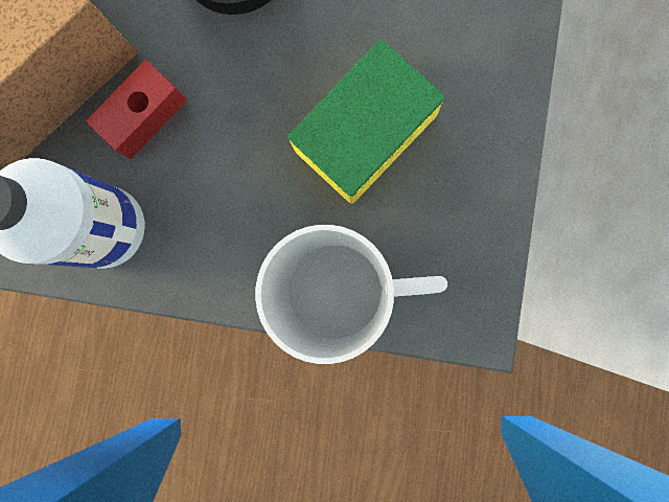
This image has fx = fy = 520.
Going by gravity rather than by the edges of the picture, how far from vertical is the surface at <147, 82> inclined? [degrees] 90 deg
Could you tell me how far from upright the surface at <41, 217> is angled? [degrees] 37 deg
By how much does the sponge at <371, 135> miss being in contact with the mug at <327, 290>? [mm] 31 mm
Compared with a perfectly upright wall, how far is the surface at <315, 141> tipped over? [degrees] 90 deg
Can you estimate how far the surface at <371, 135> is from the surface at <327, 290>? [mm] 118 mm
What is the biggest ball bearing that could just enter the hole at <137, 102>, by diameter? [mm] 16 mm
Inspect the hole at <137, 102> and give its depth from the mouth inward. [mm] 18 mm
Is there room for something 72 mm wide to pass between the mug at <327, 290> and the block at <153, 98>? yep
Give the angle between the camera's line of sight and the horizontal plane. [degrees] 85 deg
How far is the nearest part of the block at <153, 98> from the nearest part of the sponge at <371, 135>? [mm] 95 mm
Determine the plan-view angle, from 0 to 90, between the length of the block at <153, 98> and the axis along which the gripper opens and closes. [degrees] 46 deg
